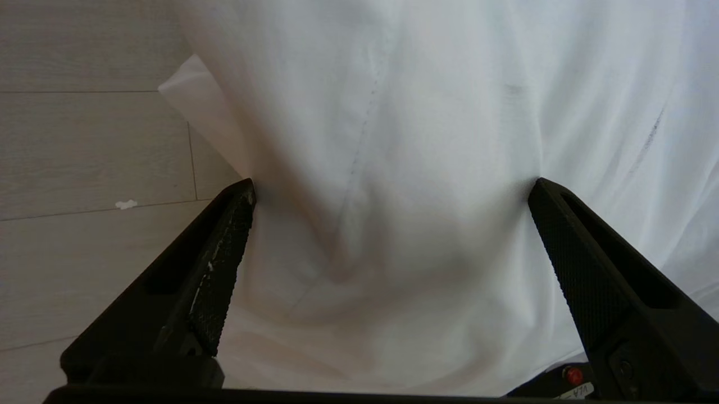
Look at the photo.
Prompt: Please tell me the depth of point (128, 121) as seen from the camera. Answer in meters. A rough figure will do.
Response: Looks like 0.63 meters.

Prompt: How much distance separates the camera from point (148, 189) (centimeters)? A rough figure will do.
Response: The camera is 63 centimeters from point (148, 189).

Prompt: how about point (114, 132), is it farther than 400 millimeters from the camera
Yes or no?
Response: Yes

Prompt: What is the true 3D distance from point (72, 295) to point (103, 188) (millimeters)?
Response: My estimate is 181 millimeters.

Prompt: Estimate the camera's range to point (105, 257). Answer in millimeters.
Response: Somewhere near 609 millimeters.

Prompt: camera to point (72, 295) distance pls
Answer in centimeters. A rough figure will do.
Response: It's roughly 59 centimeters from the lens.

